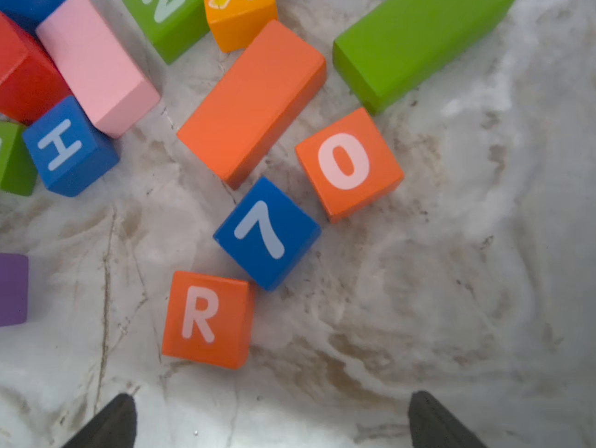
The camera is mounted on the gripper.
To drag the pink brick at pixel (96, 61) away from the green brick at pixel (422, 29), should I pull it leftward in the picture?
Yes.

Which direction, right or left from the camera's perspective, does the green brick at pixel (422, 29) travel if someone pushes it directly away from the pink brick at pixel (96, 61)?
Right.

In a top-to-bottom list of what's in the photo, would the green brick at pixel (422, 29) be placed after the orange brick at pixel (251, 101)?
No.

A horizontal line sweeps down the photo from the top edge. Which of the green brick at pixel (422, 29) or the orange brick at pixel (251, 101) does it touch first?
The green brick.

